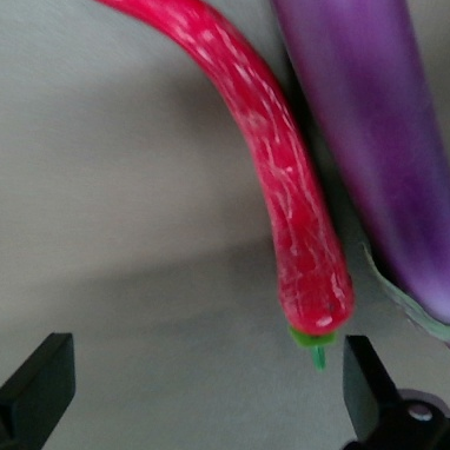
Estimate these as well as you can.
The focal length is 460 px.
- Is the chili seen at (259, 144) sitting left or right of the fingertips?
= right
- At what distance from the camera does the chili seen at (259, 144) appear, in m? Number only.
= 0.160
